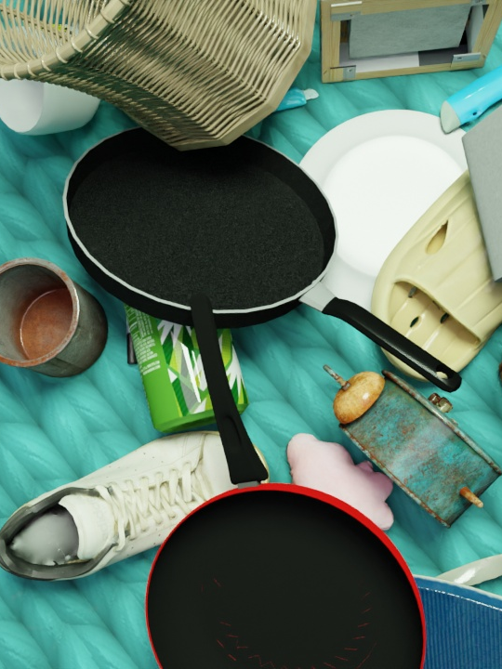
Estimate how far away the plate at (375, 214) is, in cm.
74.4
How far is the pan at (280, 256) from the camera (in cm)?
68.0
